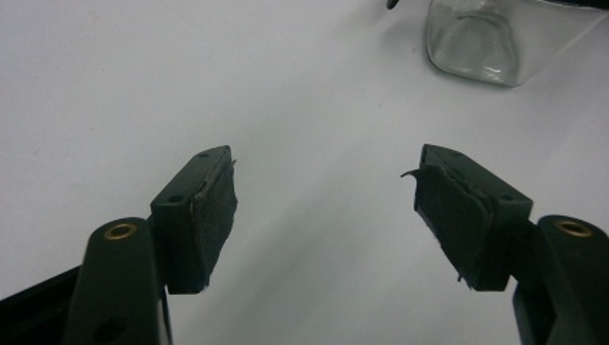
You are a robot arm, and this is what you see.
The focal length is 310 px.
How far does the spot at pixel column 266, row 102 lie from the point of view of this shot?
192 mm
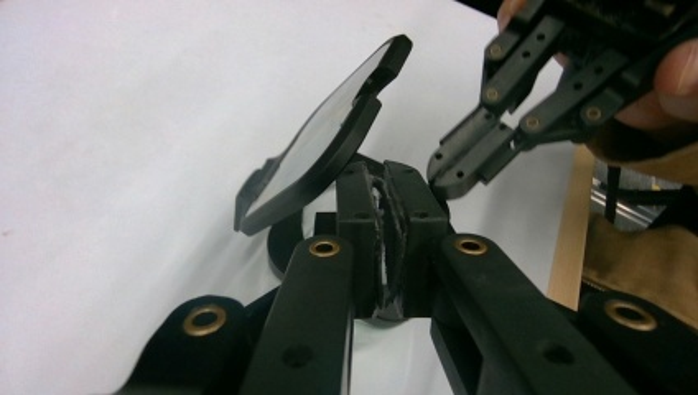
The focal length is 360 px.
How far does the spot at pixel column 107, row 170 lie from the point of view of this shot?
242 mm
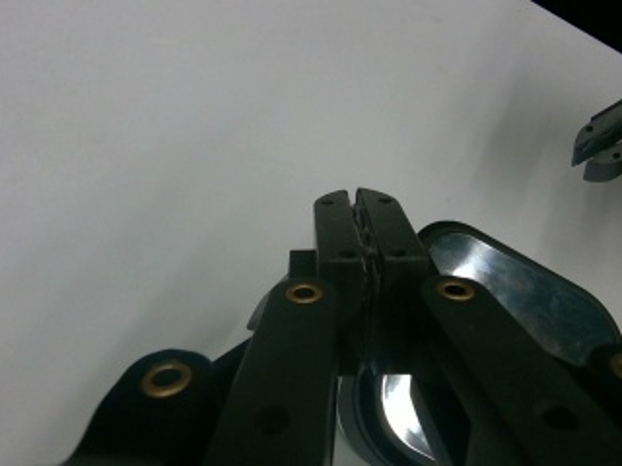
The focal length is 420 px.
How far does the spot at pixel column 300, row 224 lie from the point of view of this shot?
219 mm
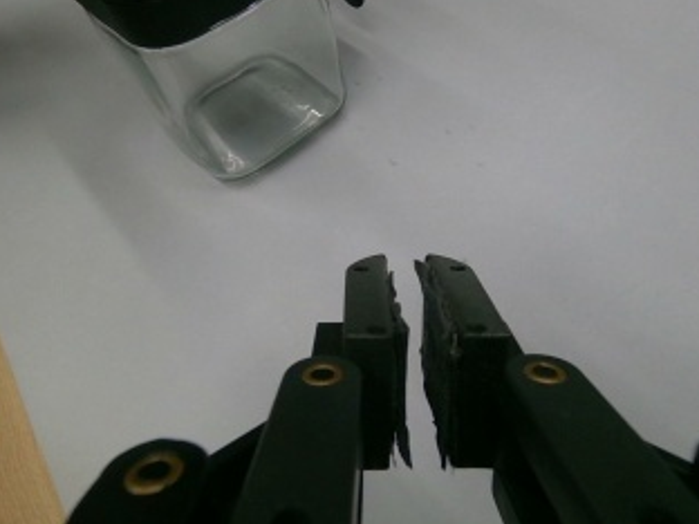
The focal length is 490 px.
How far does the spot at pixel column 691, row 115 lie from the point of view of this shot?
185 mm
